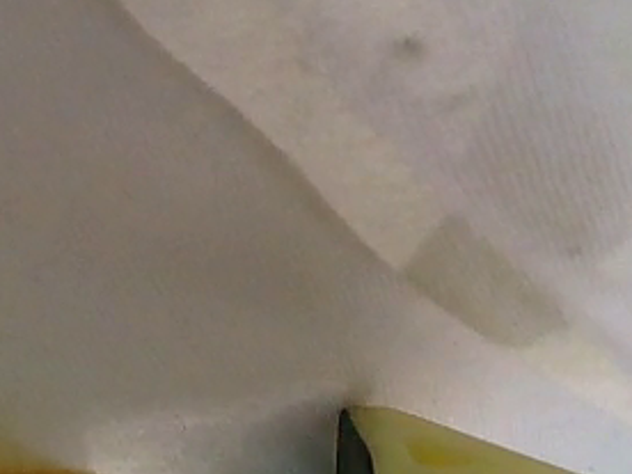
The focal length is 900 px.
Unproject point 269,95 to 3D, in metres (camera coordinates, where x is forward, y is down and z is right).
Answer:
(0.075, -0.012, -0.004)

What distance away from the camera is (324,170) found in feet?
0.270

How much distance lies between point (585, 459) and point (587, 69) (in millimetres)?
58

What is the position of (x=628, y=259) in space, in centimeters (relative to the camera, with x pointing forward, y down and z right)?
(10.8, 0.2, 3.5)

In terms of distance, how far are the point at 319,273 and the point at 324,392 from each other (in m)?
0.016

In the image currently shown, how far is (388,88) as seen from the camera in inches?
3.16

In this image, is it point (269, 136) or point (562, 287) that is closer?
point (269, 136)

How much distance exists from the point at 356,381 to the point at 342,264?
1.6cm

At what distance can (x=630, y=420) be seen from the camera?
0.126m

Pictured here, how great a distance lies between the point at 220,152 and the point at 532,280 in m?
0.043

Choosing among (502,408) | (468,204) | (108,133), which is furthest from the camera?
(502,408)

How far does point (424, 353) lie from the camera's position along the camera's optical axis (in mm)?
102

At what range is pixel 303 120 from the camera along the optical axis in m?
0.078

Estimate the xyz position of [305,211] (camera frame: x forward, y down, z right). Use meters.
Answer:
(0.084, -0.002, -0.001)

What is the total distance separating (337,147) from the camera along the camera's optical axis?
3.21 inches

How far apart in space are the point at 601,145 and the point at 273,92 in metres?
0.039

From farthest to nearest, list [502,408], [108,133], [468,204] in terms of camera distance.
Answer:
[502,408]
[468,204]
[108,133]

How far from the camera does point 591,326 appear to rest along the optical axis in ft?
0.367

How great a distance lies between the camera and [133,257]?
0.078m

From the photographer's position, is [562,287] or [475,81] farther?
[562,287]

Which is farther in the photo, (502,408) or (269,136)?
(502,408)

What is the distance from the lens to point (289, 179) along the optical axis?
0.266 feet
